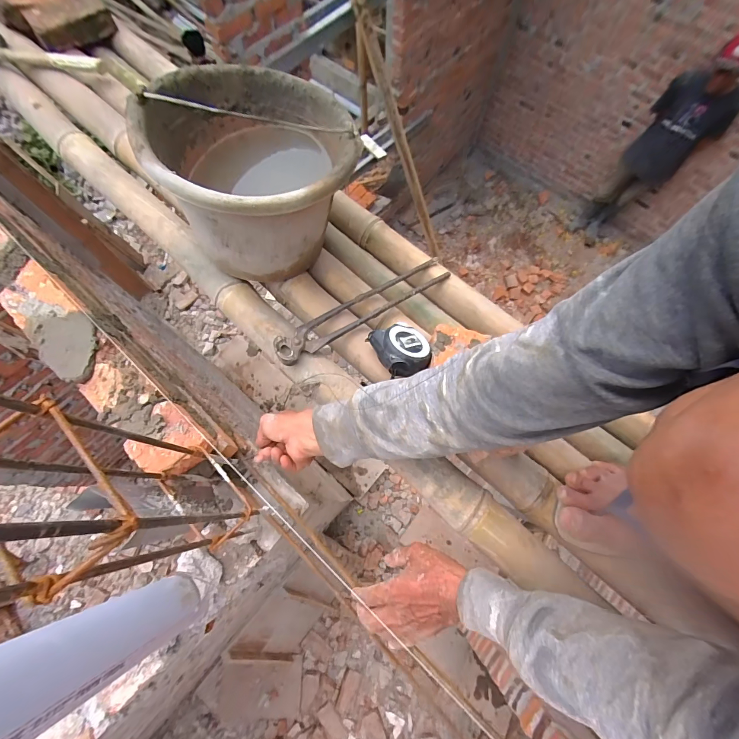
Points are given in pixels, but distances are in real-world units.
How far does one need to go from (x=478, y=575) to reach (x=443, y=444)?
170 millimetres

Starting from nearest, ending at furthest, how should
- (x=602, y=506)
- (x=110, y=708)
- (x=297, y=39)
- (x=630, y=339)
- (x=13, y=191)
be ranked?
1. (x=630, y=339)
2. (x=602, y=506)
3. (x=110, y=708)
4. (x=13, y=191)
5. (x=297, y=39)

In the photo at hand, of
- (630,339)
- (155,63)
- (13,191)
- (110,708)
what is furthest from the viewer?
(13,191)

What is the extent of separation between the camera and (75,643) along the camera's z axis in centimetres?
33.0

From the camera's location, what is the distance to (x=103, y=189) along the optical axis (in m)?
0.635

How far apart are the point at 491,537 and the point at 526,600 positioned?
0.081 m

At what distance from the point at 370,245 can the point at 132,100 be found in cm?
37.3

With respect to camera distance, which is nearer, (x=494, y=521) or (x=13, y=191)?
(x=494, y=521)

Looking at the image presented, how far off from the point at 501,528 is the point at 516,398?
0.760 feet

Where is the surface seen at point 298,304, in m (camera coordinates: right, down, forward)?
(-0.115, -0.106, 0.557)

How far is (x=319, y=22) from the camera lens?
1932 mm

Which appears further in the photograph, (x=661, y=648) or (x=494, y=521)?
(x=494, y=521)

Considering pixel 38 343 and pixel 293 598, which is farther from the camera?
pixel 293 598

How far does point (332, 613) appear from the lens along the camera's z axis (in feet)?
7.969

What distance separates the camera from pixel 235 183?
0.630 metres

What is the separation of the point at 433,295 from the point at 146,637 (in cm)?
59.2

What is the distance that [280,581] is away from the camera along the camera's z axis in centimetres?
195.7

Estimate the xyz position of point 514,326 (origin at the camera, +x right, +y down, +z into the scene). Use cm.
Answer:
(23.3, -7.0, 55.4)

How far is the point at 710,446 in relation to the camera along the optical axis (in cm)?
13.6

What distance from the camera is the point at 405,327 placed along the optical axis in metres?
0.510

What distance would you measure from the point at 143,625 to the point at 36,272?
0.555 m

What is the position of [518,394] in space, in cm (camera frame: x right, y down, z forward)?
(12.5, 2.1, 28.9)

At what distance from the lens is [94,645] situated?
33.9cm
